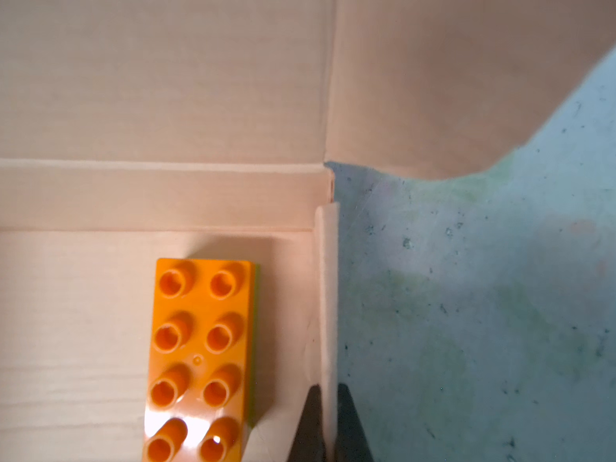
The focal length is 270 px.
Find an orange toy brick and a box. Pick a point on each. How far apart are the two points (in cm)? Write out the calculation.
Orange toy brick: at (199, 356), depth ≈ 9.2 cm
Box: at (144, 128), depth ≈ 5.8 cm
Difference across the image ≈ 6.0 cm
Depth difference = 9.2 − 5.8 = 3.4 cm
Straight-line distance = √(difference across the image² + depth difference²) = √(6.0² + 3.4²) = 6.9 cm
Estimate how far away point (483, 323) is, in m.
0.12
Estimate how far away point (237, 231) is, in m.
0.11
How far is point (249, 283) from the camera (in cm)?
9.7
